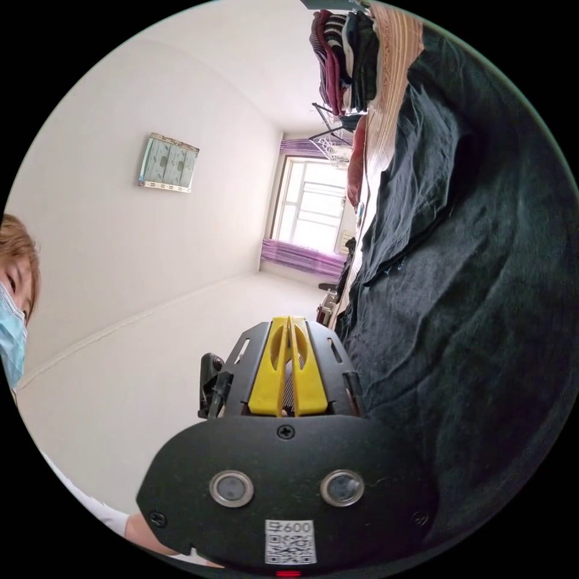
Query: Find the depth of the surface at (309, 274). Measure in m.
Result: Close to 4.835 m.
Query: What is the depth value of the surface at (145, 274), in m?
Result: About 2.016 m.
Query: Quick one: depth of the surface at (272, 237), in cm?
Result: 507.7 cm, roughly.
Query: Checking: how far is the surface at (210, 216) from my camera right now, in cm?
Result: Maybe 278.9 cm.
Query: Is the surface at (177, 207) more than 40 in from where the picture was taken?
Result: yep
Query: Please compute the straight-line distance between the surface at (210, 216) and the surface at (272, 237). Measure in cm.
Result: That's roughly 251.9 cm.
